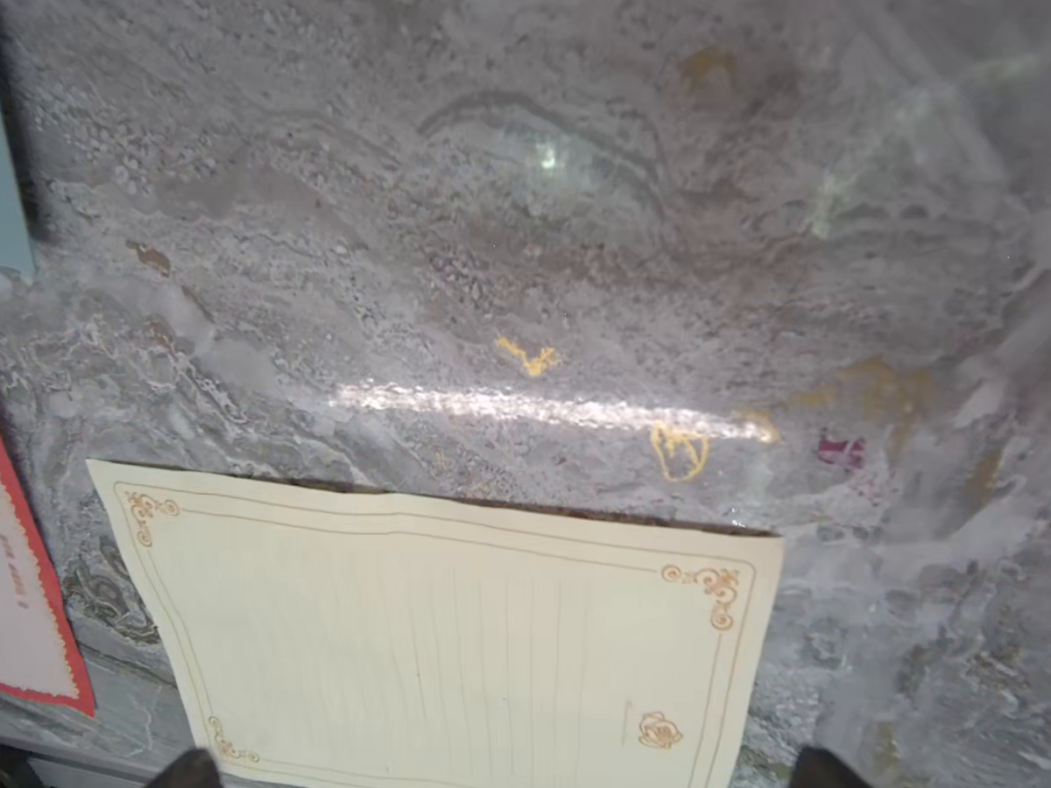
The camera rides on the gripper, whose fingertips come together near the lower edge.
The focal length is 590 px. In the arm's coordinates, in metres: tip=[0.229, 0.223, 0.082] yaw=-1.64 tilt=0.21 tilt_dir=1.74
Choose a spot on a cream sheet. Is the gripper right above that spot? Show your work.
Cream sheet: at (419, 650)
Where the gripper would land: (558, 509)
Gap right in the picture ≈ -0.045 m
Gap up in the picture ≈ -0.063 m
Picture right, in the arm's axes = (cos(yaw), sin(yaw)) = (cos(-1.64), sin(-1.64)) = (-0.069, -0.998)
Picture up, in the arm's axes = (-sin(yaw), cos(yaw)) = (0.998, -0.069)
Move = gap right × picture right + gap up × picture up = -0.045 × (-0.069, -0.998) + (-0.063) × (0.998, -0.069) = (-0.060, 0.049) m
New position = tip + move = (0.229, 0.223) + (-0.060, 0.049) = (0.169, 0.272) m
Length of the move = √((-0.060)² + 0.049²) = 0.077 m
Lined up (within 0.02 m)? 0.077 ≥ 0.02, so no
